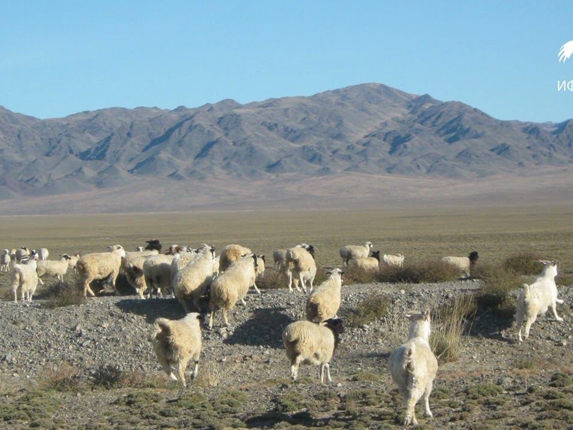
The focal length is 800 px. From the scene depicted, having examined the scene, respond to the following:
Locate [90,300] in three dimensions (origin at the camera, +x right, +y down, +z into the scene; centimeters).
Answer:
(-442, 193, 1805)

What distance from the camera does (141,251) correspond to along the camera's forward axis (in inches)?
967

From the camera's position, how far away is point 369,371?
47.2ft

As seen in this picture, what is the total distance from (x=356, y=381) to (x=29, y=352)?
6518mm

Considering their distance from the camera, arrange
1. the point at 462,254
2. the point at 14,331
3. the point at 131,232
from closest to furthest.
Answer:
the point at 14,331, the point at 462,254, the point at 131,232

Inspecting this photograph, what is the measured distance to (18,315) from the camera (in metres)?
16.6

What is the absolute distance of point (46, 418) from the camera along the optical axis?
10402mm

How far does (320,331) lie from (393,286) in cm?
767

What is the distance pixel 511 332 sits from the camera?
1669 centimetres

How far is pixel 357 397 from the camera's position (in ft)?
36.2

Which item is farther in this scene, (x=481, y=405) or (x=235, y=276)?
(x=235, y=276)

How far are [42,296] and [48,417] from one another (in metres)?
11.6

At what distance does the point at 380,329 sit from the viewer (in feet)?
54.6

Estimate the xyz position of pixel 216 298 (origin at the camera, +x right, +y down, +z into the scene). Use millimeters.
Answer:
(-1399, 1661, 16020)

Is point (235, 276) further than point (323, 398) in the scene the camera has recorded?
Yes

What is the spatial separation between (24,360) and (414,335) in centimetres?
780

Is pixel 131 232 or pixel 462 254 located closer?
pixel 462 254

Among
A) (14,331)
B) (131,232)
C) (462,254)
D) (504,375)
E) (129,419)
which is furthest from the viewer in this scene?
(131,232)

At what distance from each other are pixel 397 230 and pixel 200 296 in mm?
46322

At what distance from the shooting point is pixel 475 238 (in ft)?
162

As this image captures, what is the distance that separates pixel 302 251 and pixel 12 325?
6806 millimetres

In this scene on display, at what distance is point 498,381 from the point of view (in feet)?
38.3

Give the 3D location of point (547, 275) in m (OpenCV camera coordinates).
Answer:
(5.50, 1.28, 17.13)
